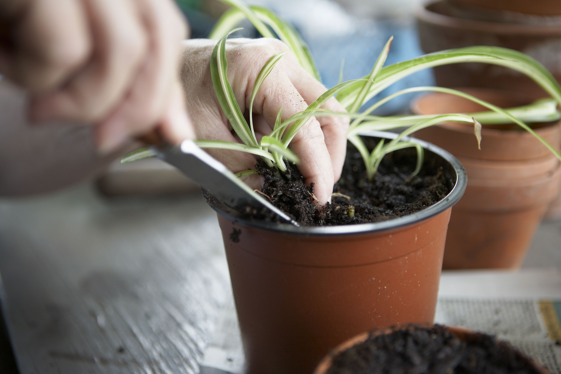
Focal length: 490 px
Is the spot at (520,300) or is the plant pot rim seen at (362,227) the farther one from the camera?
It would be the spot at (520,300).

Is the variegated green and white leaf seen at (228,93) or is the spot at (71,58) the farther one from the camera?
It would be the variegated green and white leaf seen at (228,93).

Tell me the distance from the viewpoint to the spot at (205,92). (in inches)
11.8 inches.

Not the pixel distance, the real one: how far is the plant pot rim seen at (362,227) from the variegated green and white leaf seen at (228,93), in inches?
~4.2 inches

